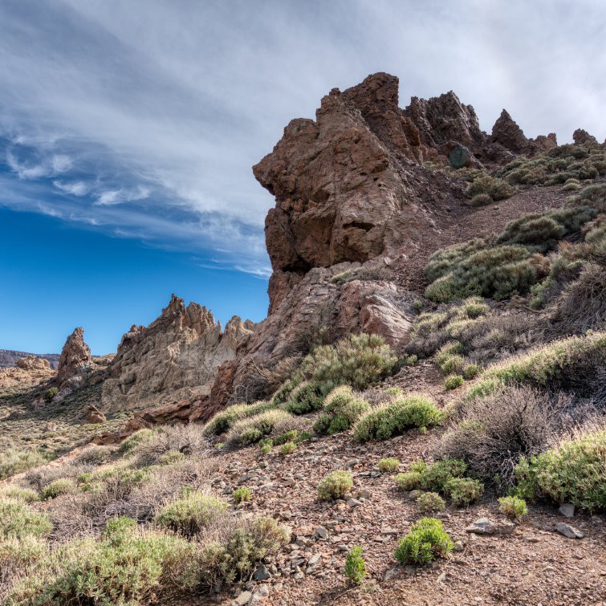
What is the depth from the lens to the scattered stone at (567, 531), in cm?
306.6
